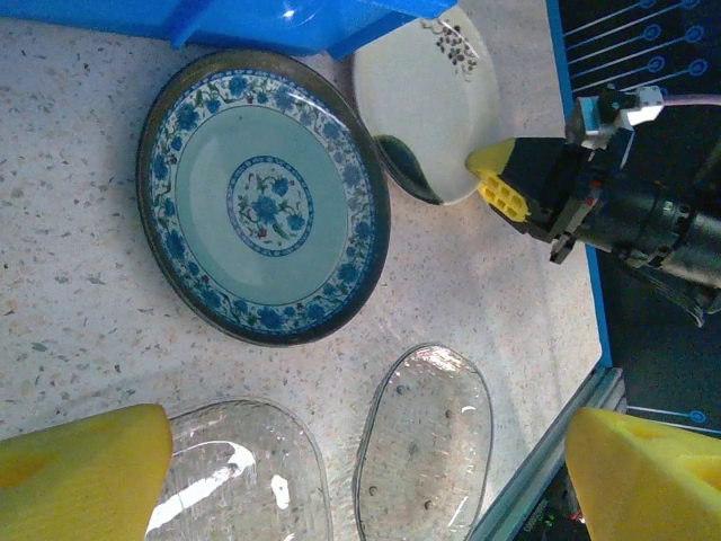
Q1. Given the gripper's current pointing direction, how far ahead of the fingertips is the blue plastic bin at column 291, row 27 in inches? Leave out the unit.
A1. 6.7

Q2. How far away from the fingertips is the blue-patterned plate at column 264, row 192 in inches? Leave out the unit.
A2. 6.6

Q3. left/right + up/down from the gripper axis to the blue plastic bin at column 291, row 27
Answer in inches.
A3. left by 1.5 / up by 3.2

